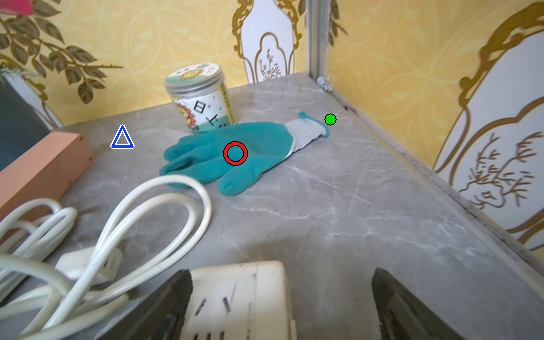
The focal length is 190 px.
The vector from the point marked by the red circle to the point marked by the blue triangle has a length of 256 mm.
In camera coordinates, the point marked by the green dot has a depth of 319 mm.
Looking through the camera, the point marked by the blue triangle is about 352 mm away.
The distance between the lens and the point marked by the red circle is 249 mm.
